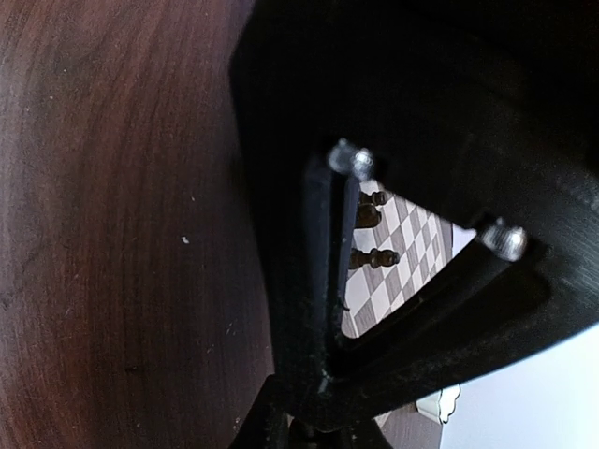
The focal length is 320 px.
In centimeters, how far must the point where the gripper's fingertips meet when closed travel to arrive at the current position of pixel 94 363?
10.5

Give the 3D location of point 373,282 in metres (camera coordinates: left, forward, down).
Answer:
(-0.060, 0.268, 0.053)

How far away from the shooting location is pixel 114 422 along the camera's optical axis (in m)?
0.12

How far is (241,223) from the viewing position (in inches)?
7.74

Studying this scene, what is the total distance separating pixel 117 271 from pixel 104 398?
0.07m

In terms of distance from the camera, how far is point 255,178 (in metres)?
0.04

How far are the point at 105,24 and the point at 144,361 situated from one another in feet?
0.60

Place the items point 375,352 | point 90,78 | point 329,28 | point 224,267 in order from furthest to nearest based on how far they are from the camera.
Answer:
point 224,267, point 90,78, point 375,352, point 329,28

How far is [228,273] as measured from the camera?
18.6 centimetres

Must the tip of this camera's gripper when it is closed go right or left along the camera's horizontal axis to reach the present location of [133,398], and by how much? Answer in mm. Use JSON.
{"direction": "left", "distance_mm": 89}

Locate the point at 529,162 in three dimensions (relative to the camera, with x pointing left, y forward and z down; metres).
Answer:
(-0.022, 0.025, -0.006)

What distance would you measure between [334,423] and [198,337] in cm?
12.2

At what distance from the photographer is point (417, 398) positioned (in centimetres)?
5.2

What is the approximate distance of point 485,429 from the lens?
50.4 cm

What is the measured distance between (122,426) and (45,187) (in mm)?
123

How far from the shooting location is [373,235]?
274 mm

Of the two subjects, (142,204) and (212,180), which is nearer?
(142,204)

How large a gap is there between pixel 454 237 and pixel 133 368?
1.975 ft

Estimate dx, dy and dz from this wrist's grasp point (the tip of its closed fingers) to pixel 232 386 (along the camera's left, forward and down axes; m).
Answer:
(0.047, 0.086, 0.049)

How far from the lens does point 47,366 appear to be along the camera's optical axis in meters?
0.10

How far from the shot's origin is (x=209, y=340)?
0.17m

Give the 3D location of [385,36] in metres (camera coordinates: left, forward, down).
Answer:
(-0.008, 0.027, -0.018)

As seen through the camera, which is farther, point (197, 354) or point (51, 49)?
point (197, 354)

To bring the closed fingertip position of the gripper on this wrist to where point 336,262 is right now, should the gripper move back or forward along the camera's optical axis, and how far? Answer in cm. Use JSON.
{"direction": "back", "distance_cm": 2.4}

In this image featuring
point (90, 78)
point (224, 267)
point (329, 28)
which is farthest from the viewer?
point (224, 267)

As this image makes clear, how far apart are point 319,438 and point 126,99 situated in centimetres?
17.3
